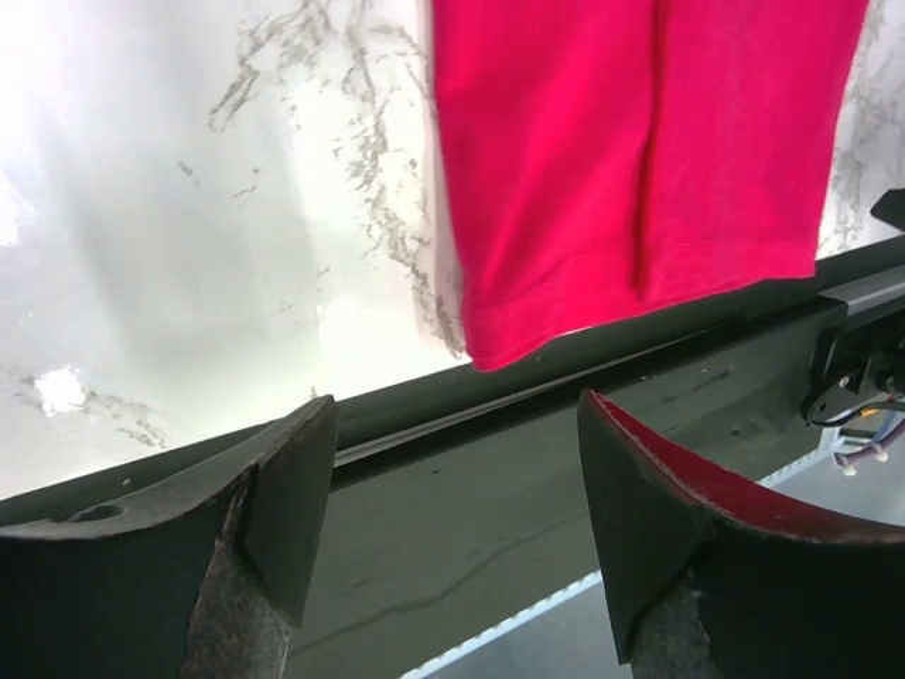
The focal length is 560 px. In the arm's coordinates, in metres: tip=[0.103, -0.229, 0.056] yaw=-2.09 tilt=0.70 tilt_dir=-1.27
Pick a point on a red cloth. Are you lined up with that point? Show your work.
Red cloth: pixel (637, 147)
Where the gripper would land, going straight down: (381, 347)
Offset right in the picture ≈ 0.097 m
Offset up in the picture ≈ 0.062 m
Picture right, in the arm's axes = (cos(yaw), sin(yaw)) = (cos(-2.09), sin(-2.09)) = (-0.496, -0.868)
Picture up, in the arm's axes = (-sin(yaw), cos(yaw)) = (0.868, -0.496)
Move = offset right × picture right + offset up × picture up = 0.097 × (-0.496, -0.868) + 0.062 × (0.868, -0.496) = (0.006, -0.115) m
New position = tip + move = (0.103, -0.229) + (0.006, -0.115) = (0.109, -0.344) m
Distance to move = √(0.006² + (-0.115)²) = 0.115 m
Lined up (within 0.02 m)? 0.115 ≥ 0.02, so no
